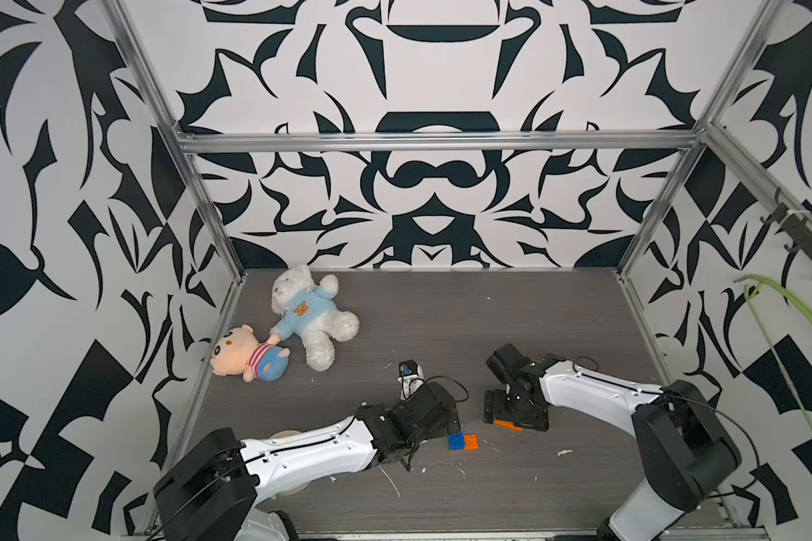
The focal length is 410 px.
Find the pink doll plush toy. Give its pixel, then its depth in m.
(268, 361), 0.937 m
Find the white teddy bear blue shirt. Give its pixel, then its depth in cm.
(317, 321), 101.6 cm
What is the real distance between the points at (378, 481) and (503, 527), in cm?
26.2
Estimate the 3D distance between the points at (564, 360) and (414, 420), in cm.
26.6
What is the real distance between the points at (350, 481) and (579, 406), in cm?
49.5
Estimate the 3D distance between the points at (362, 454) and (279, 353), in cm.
49.6
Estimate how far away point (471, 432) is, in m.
0.899
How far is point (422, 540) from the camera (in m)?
0.785
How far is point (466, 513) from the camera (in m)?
0.810
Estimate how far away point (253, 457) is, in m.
0.452
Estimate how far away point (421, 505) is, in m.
0.815
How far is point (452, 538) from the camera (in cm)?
78.6
